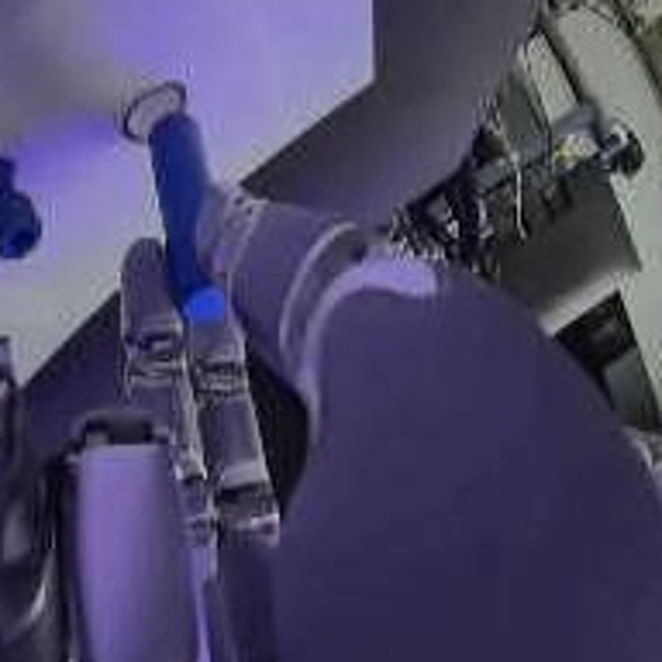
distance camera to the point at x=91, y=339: 11.3 in
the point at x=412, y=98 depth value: 11.4 in
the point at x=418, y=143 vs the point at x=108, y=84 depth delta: 11.3 in
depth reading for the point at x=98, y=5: 3.4 in
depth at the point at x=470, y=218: 31.2 in
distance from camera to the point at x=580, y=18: 98.5 in
